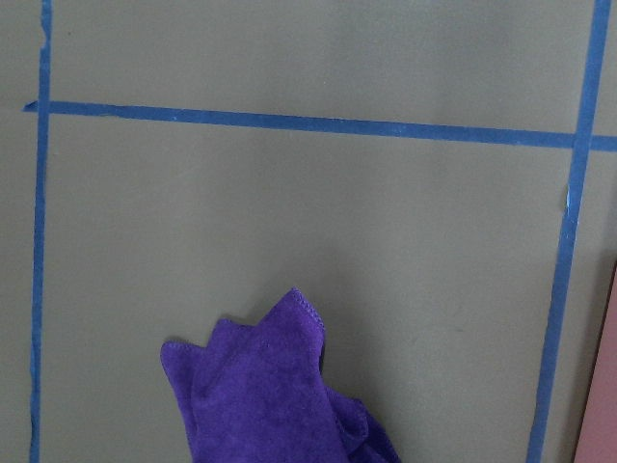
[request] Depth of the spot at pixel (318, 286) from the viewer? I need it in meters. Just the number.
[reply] 0.33
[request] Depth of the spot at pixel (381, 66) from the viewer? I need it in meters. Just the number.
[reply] 0.31
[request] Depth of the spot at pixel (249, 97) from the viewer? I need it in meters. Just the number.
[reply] 0.33
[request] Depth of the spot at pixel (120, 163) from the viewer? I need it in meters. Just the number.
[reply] 0.35
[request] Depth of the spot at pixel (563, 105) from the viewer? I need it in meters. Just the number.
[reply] 0.29
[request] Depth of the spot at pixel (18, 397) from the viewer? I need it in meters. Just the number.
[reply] 0.39
